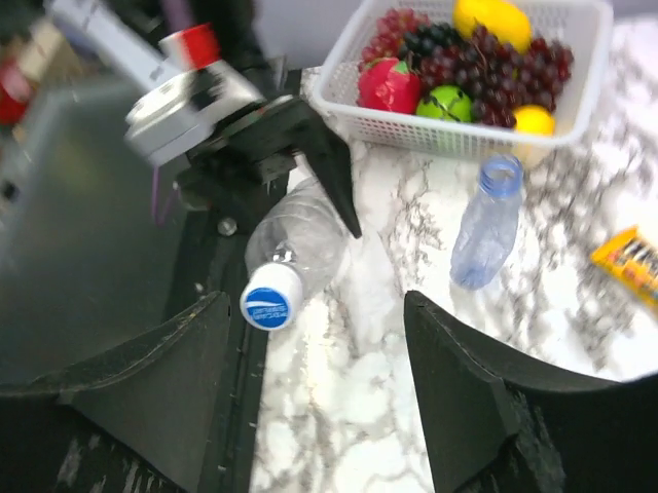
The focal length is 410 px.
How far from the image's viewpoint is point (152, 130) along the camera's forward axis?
0.212 m

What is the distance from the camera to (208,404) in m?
0.124

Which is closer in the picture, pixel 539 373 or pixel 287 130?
pixel 539 373

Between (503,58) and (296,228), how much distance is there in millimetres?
425

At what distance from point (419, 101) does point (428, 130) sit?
0.239ft

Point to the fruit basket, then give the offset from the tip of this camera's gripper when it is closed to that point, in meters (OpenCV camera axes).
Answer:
[463,142], offset (0.177, -0.158, 0.373)

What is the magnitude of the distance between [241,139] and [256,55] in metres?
0.071

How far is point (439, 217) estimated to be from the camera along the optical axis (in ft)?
1.809

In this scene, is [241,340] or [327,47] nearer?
[241,340]

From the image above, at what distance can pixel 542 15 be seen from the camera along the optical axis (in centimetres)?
56.9

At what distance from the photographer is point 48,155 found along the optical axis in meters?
0.786

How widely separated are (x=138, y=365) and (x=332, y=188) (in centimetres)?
22.9

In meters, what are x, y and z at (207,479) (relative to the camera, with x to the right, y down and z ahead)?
(-0.144, 0.266, 0.461)

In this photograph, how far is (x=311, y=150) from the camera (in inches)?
10.82

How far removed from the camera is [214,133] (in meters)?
0.270

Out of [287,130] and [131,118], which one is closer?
[131,118]

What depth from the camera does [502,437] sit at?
0.208ft

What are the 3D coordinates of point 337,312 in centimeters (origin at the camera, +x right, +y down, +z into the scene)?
(0.8, 8.2, 51.9)
